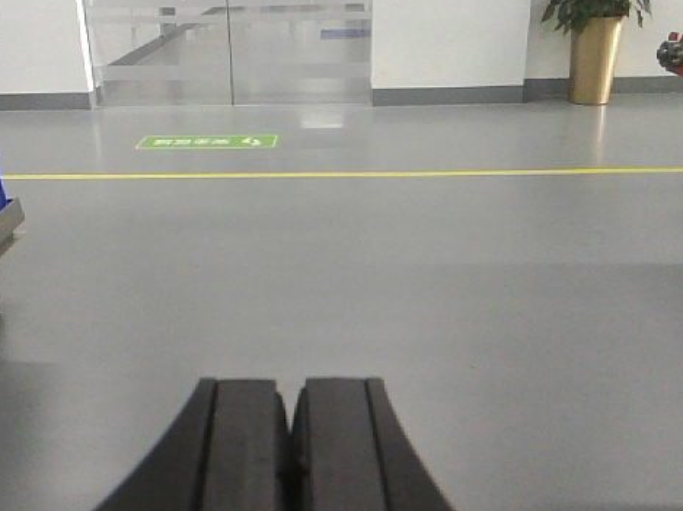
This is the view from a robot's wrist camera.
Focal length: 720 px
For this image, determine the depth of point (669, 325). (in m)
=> 2.004 m.
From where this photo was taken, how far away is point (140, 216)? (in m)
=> 2.719 m.
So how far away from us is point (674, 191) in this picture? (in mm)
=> 2963 mm.
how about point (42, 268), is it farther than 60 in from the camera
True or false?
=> True.
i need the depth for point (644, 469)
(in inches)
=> 59.2 in.
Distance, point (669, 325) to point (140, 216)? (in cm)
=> 180.7 cm.
